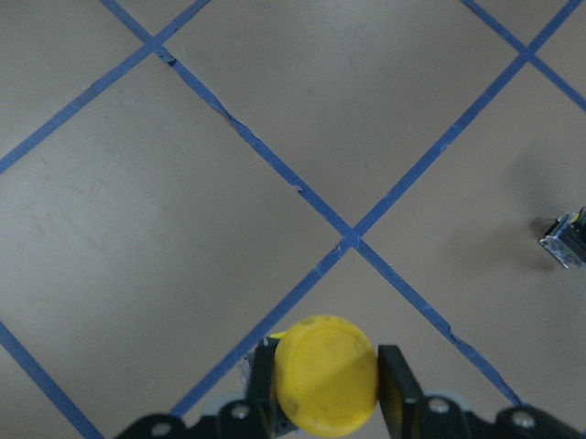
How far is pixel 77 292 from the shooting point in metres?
0.329

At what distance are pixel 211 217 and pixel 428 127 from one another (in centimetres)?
20.1

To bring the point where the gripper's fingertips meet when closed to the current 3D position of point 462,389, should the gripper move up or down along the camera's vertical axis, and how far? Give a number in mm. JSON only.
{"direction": "down", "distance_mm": 75}

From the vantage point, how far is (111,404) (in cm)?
31.5

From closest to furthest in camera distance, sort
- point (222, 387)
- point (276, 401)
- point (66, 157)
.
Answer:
point (276, 401), point (222, 387), point (66, 157)

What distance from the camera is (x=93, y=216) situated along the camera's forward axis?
340 millimetres

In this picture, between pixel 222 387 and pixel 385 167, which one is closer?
pixel 222 387

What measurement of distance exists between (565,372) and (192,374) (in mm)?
294

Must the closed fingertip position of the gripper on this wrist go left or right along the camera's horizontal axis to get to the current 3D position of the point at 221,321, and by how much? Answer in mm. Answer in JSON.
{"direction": "left", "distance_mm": 69}

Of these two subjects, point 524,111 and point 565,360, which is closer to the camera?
point 565,360

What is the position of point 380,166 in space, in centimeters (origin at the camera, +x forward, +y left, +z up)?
(36.1, -7.2, 4.5)

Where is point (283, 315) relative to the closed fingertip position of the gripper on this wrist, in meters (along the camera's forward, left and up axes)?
(0.174, 0.021, -0.018)

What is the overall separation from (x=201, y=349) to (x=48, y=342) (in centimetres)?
11.6

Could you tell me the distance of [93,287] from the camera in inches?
12.99

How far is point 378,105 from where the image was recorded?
1.218 feet

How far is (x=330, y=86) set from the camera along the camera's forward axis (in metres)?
0.372

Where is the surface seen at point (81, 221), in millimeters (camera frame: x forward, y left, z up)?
(339, 170, -2)

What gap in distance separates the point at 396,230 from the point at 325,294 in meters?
0.078

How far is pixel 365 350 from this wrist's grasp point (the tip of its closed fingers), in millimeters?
20

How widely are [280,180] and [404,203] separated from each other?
0.345 ft

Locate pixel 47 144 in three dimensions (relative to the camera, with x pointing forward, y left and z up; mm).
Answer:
(349, 203, 61)

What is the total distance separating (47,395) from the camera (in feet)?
1.029

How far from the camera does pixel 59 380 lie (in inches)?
12.45

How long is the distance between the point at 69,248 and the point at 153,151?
0.332 ft

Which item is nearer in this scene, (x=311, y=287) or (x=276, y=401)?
(x=276, y=401)

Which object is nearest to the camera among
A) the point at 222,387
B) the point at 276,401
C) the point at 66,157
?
the point at 276,401

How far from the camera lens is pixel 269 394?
0.126 meters
